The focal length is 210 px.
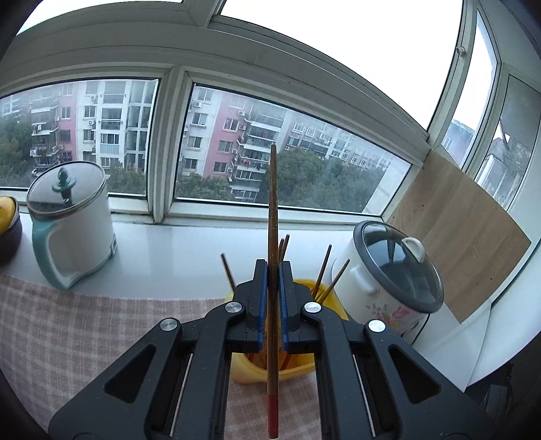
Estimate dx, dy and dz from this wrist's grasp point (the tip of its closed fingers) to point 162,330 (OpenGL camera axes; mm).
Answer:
(-38, -6, 72)

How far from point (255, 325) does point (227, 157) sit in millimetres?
448

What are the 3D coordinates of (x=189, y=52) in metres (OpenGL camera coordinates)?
(-0.134, 0.263, -0.246)

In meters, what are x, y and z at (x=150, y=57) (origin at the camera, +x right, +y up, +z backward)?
(-0.196, 0.255, -0.225)

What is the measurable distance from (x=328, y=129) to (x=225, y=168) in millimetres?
286

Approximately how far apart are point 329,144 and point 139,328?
0.601 meters

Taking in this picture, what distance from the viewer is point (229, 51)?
0.267m

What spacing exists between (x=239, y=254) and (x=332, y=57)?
524mm

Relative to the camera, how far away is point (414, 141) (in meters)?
0.545

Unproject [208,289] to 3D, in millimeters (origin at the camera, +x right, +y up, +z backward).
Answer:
(-116, -138, -353)

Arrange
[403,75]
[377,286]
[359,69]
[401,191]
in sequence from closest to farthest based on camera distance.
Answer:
1. [377,286]
2. [359,69]
3. [403,75]
4. [401,191]

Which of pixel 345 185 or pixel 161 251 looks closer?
pixel 161 251

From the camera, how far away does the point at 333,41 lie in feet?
1.177

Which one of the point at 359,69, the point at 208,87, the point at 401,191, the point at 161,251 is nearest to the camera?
the point at 208,87

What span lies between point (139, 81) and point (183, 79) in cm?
10.2

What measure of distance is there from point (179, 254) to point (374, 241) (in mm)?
403

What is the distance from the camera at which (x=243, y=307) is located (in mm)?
76

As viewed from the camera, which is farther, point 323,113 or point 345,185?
point 345,185

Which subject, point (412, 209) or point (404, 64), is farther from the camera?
point (412, 209)

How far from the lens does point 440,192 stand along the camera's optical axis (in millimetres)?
579

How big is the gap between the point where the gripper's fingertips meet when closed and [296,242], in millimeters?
437

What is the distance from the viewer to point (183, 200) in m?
0.493

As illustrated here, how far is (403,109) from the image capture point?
54.8cm

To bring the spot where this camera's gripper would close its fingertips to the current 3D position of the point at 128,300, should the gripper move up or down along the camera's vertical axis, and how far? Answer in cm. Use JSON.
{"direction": "down", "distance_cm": 11.0}

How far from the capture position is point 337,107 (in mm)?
401

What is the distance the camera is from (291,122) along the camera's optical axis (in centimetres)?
46.4

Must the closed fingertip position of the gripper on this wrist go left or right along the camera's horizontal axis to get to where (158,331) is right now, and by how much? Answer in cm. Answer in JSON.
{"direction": "left", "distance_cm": 4.0}
